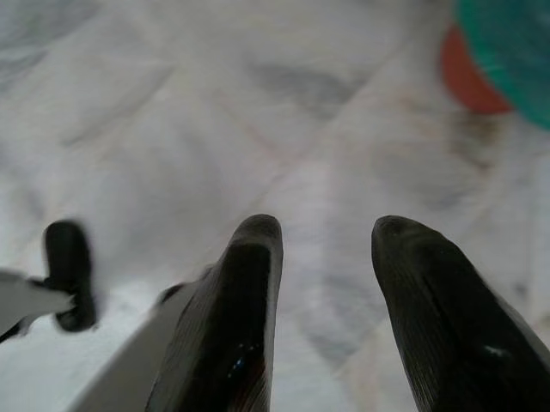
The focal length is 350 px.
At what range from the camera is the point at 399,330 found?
8.7 centimetres

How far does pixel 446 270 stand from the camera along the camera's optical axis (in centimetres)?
6.6

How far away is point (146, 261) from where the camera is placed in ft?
2.06

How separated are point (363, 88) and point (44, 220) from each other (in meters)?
0.64

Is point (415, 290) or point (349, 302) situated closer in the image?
point (415, 290)

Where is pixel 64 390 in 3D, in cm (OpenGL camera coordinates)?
(-36.7, -32.9, -60.4)

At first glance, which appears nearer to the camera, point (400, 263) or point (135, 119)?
point (400, 263)

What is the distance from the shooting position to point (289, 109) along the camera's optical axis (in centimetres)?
63.4

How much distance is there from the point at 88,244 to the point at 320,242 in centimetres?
41.9

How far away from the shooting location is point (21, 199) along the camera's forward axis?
63.5cm

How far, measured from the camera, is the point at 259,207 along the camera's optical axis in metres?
0.62

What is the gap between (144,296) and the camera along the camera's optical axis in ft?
2.04

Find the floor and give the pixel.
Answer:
(171, 112)

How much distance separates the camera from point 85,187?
2.072 feet

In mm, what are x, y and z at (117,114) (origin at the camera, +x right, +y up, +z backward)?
(-289, 160, -636)

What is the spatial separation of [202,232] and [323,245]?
22.0cm

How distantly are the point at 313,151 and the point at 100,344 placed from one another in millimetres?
510
